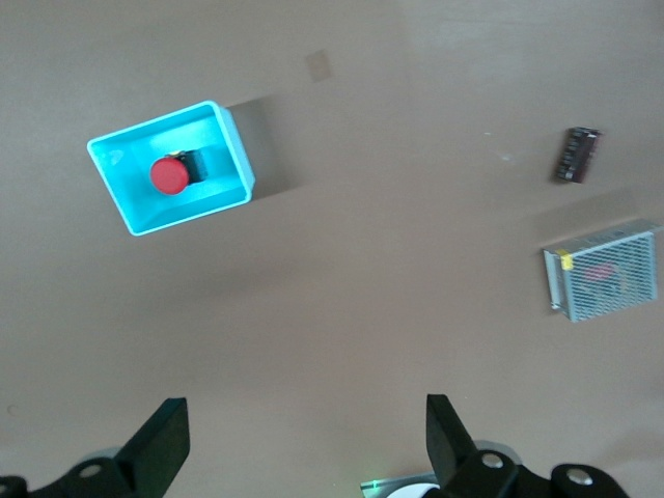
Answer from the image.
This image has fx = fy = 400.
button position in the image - <170, 176>
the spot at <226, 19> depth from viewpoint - 42.9 cm
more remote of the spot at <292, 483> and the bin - the spot at <292, 483>
